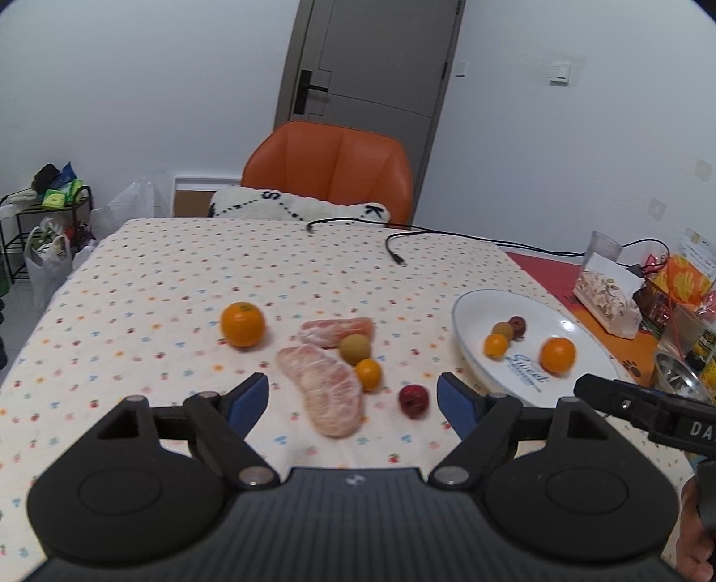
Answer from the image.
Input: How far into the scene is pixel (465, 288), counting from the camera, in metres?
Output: Somewhere near 0.45 metres.
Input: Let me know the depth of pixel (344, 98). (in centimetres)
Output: It's 148 centimetres away.
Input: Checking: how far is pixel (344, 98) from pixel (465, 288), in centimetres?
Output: Close to 145 centimetres.
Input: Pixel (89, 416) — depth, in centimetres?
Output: I'd say 17 centimetres.
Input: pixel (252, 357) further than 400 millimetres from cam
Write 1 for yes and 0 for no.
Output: 0
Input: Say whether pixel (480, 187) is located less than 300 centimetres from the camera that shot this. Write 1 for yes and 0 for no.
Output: 1
